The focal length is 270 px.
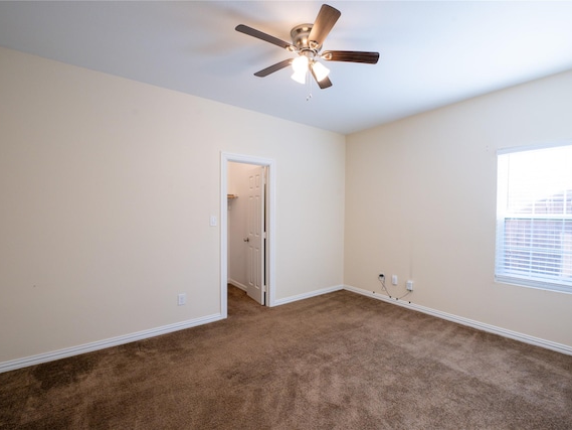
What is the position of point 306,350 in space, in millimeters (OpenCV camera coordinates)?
(203, 1328, 2626)

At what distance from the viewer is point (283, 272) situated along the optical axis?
400 cm

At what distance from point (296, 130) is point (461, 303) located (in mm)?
3212

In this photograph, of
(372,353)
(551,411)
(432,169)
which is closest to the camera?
(551,411)

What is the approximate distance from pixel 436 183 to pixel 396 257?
3.84ft

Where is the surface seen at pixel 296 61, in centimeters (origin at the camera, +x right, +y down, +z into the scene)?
(8, -112, 196)

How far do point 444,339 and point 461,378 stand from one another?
0.71m

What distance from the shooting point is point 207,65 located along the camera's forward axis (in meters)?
2.54

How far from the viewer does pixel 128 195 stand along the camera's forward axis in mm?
2829

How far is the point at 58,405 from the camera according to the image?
6.38 feet

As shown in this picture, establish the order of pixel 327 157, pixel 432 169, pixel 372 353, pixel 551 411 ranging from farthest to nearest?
pixel 327 157, pixel 432 169, pixel 372 353, pixel 551 411

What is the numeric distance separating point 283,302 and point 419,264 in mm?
1991

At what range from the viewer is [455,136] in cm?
325

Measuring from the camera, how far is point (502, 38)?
2.01m

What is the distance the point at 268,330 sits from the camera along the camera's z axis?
10.1 feet

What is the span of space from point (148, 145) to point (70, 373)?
2167 millimetres

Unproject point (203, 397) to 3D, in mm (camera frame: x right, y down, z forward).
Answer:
(-598, 1331, 1995)

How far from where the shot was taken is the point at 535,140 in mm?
2639

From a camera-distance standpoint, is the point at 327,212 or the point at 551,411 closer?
the point at 551,411

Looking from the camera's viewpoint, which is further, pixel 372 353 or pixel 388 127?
pixel 388 127

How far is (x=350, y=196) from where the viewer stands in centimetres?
462

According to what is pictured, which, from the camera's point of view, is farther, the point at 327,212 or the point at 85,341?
the point at 327,212

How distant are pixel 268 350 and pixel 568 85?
12.5 ft
